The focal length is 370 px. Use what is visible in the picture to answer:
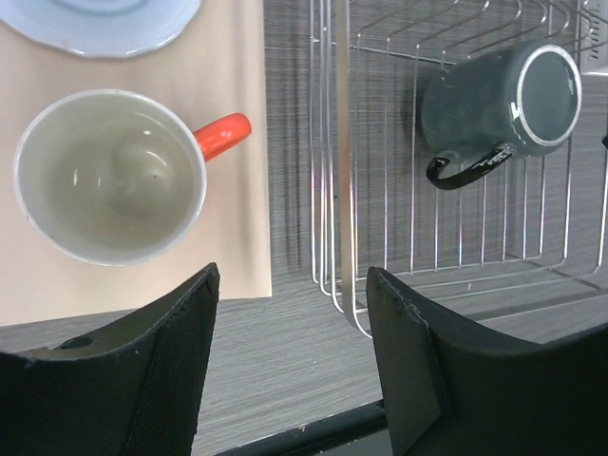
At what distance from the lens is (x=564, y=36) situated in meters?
0.44

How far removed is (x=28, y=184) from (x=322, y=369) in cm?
26.9

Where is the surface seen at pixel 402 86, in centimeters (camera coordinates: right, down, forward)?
(9.3, -13.6, 35.3)

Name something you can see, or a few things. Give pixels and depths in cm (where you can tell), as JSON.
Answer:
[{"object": "pale plate", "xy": [105, 14], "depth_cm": 24.1}, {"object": "orange handled mug", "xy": [109, 175], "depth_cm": 25.7}, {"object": "rack", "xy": [332, 190]}]

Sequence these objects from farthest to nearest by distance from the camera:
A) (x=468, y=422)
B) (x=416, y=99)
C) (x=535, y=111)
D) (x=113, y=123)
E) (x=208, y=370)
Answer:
(x=416, y=99) > (x=208, y=370) > (x=535, y=111) > (x=113, y=123) > (x=468, y=422)

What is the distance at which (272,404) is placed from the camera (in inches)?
12.78

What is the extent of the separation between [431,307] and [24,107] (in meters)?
0.27

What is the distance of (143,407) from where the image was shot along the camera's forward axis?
76 millimetres

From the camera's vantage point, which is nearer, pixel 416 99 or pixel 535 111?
pixel 535 111

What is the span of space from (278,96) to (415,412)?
27.0 cm

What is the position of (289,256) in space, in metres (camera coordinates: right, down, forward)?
(-0.013, 0.022, 0.321)

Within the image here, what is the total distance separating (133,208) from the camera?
0.861 feet

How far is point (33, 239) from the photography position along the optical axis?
245mm

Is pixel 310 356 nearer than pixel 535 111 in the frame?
No

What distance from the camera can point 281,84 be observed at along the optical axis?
1.008 ft

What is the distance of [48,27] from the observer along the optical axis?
226 mm

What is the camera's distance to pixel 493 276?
417 mm

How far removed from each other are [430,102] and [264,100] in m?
0.14
